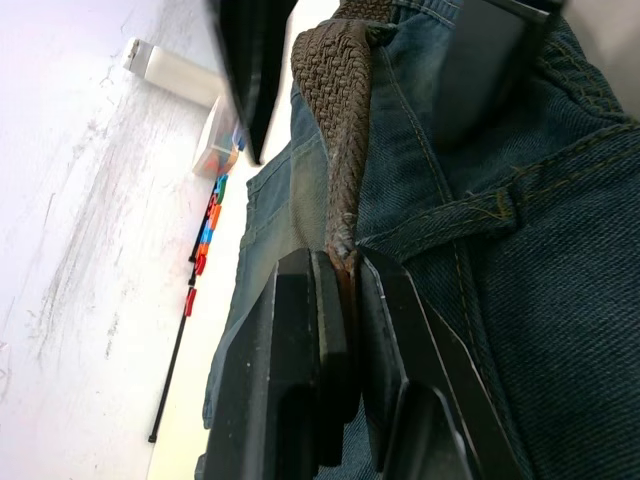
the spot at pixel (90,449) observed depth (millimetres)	509
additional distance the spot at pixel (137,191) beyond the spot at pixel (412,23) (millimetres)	435
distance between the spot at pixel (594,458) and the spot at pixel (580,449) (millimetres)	3
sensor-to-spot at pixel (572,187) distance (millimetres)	101
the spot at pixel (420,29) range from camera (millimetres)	207
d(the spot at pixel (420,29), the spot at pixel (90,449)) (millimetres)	610
